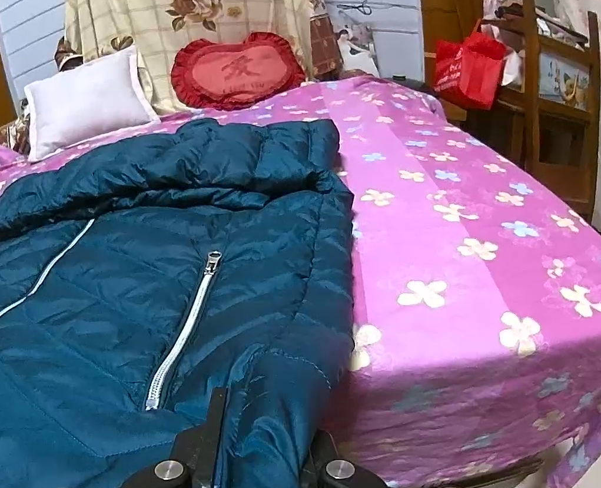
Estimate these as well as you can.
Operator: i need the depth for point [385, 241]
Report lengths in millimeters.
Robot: approximately 331 millimeters
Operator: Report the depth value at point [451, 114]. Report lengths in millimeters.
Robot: approximately 1158 millimeters
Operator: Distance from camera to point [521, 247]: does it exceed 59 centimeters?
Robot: no
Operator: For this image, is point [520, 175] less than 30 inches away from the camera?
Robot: yes
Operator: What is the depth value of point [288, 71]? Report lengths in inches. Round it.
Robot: approximately 47 inches
